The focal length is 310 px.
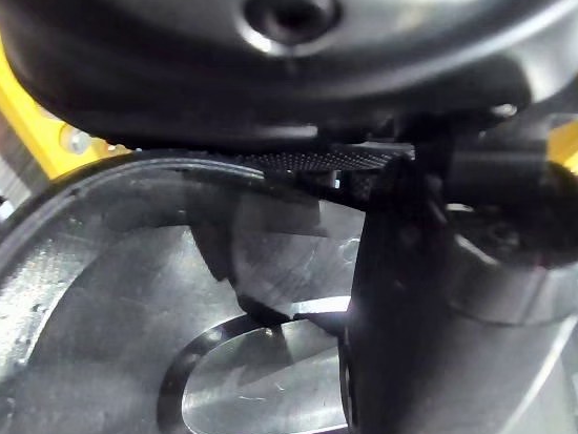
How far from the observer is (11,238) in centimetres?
6.1

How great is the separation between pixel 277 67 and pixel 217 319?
8.2cm

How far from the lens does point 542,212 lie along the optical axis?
0.161 ft

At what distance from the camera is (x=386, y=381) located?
66mm

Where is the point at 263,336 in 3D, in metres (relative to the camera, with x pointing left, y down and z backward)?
(0.009, 0.043, -0.111)

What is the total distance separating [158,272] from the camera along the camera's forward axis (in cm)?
8.8

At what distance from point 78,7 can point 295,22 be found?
3.0 cm

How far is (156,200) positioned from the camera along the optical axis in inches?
3.03

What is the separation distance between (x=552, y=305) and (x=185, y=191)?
0.074 m

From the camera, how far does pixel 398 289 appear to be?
2.35 inches

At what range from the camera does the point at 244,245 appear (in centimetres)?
9.3

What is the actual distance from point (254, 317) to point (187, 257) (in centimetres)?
3.4

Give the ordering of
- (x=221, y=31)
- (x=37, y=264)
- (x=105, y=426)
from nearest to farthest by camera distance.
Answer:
(x=221, y=31) → (x=37, y=264) → (x=105, y=426)

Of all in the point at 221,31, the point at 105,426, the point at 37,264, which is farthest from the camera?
the point at 105,426

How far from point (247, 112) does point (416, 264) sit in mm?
39

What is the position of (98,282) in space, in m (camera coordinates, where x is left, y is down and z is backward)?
(0.049, 0.017, -0.079)

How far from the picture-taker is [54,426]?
8.0 cm

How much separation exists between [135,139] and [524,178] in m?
0.071

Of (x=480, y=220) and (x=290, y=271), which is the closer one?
(x=480, y=220)

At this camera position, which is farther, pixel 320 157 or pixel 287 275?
pixel 287 275

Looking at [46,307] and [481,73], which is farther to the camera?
[46,307]

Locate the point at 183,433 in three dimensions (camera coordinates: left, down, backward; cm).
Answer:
(3.8, 7.8, -10.9)

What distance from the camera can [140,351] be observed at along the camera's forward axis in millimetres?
94
